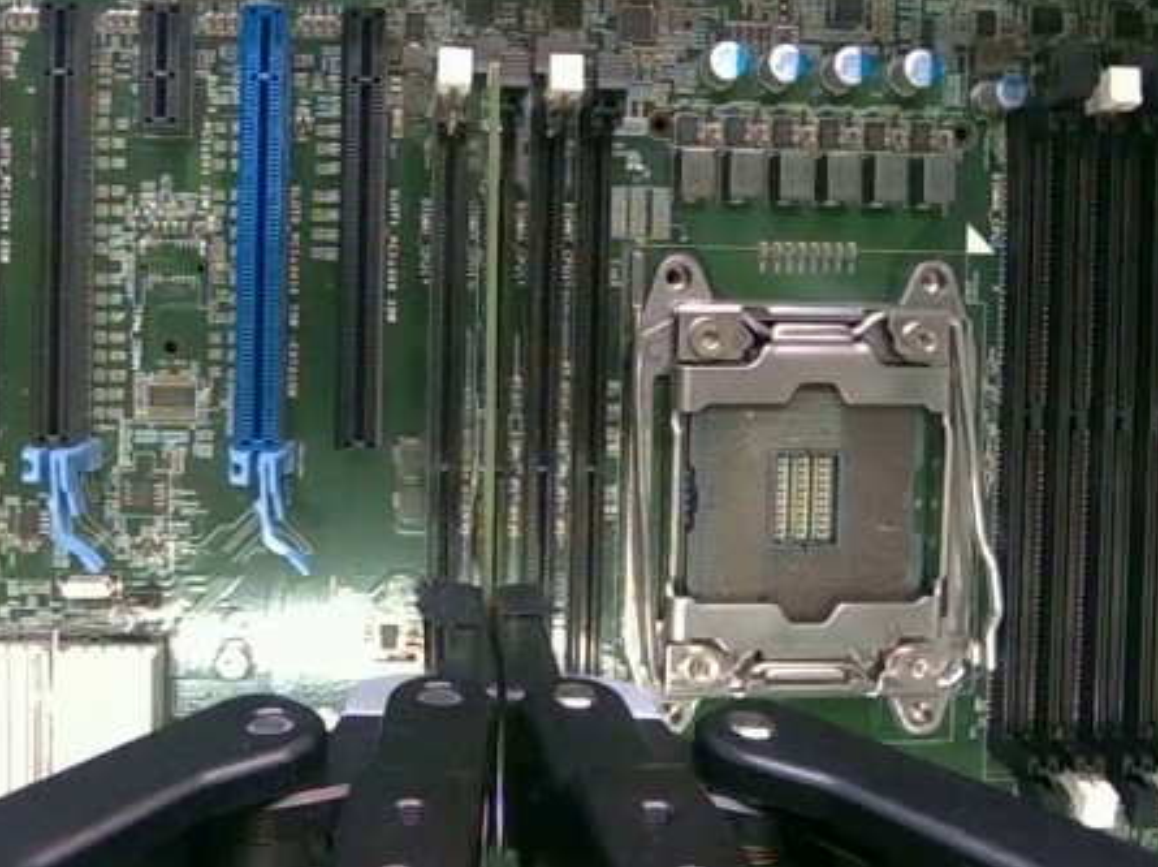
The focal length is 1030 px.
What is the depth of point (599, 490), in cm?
21.9
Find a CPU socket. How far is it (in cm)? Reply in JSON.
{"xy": [805, 464], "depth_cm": 22.0}
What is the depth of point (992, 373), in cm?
22.4
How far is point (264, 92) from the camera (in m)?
0.21
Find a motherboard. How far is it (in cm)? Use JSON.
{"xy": [284, 225], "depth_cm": 21.4}
